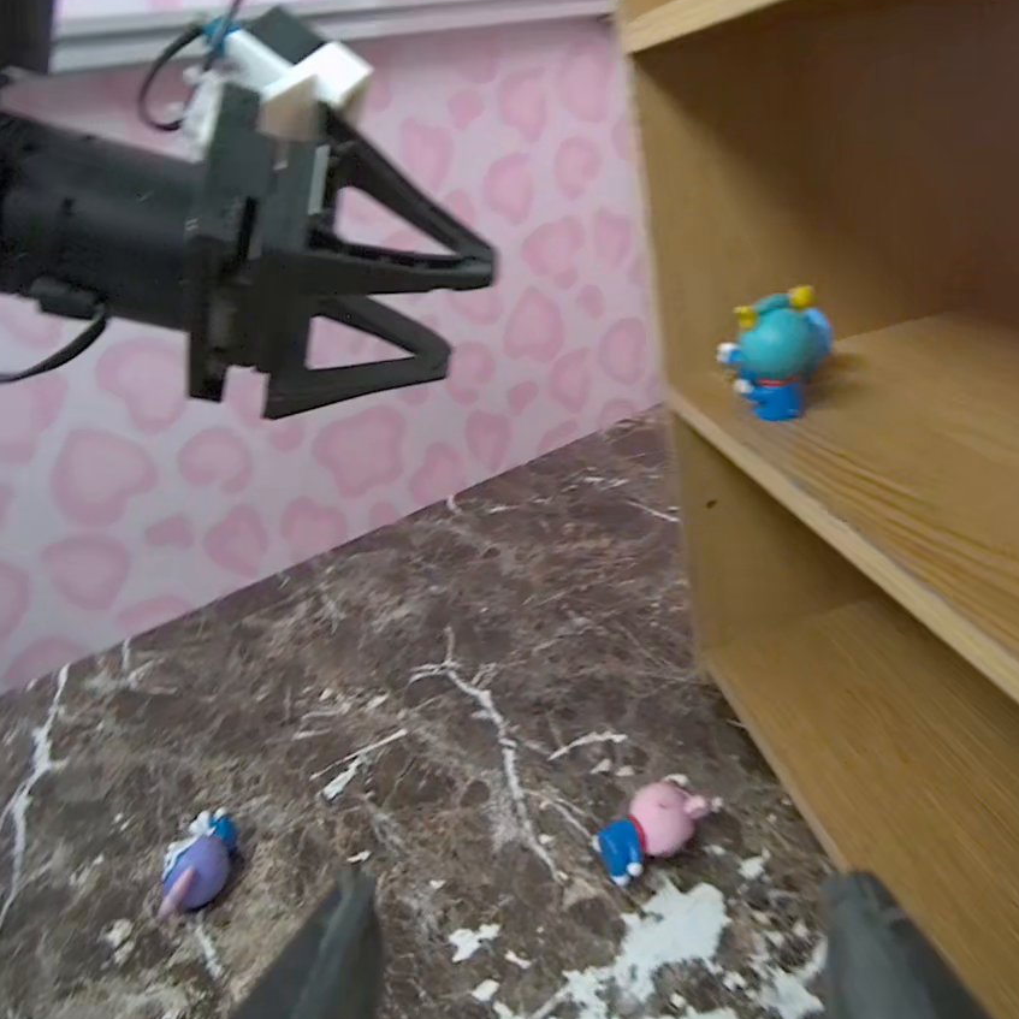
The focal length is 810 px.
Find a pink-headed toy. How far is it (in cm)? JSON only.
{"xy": [665, 810], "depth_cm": 35.9}
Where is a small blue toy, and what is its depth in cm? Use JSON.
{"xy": [778, 349], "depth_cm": 34.3}
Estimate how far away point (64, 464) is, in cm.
62.6
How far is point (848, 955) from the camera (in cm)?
8.6
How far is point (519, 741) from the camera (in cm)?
44.9
